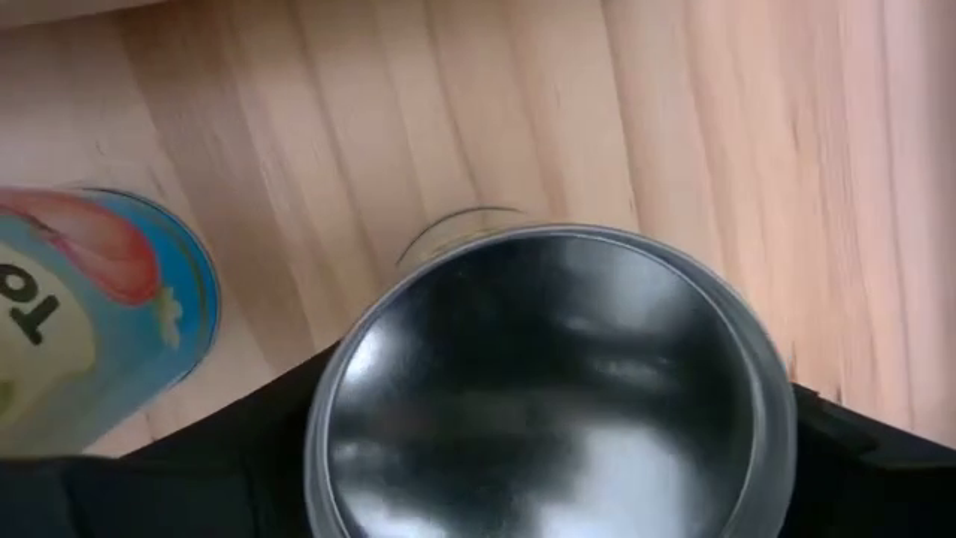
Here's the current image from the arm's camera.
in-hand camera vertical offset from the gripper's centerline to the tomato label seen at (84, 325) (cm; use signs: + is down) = -1.4
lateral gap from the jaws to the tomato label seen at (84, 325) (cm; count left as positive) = +8.5
